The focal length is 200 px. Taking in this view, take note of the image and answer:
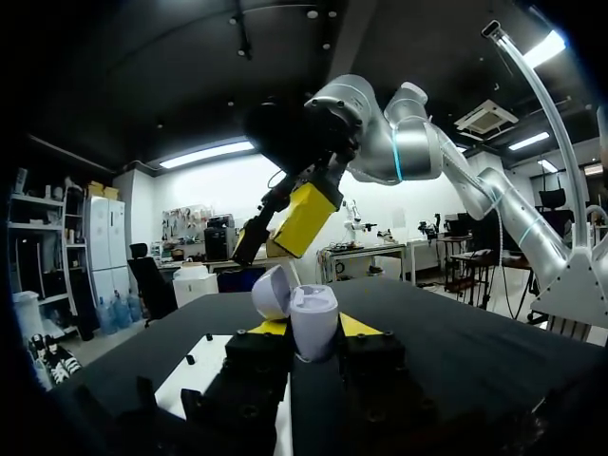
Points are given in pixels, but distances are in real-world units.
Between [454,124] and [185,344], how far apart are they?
168.41 inches

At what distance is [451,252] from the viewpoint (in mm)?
2743

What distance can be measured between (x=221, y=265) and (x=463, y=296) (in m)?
3.264

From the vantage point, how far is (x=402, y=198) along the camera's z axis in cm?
328.5

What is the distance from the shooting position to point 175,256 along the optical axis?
282.5cm

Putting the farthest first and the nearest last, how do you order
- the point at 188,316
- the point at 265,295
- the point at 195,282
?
the point at 195,282
the point at 188,316
the point at 265,295

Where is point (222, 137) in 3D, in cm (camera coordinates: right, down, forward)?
(-158.4, -169.9, 275.0)

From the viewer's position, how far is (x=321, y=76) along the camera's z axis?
220.6cm

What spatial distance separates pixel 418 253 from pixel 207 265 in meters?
3.421

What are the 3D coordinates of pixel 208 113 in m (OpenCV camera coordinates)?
(-1.861, -2.141, 2.533)

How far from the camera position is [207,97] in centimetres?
218.0

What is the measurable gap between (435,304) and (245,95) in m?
3.433

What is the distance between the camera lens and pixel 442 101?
246.5 centimetres

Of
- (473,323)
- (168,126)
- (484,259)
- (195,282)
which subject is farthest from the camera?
(168,126)

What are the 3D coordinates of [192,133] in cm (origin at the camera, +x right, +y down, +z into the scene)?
(-223.0, -188.1, 267.5)

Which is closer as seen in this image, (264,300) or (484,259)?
(264,300)

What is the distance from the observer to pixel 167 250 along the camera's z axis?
9.284ft

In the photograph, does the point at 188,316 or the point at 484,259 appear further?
the point at 484,259

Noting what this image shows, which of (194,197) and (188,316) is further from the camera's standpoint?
(194,197)

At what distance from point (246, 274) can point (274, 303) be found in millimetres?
2814

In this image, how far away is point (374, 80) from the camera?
2278 millimetres

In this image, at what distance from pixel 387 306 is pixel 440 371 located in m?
0.247

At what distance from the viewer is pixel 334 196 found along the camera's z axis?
12.2 centimetres
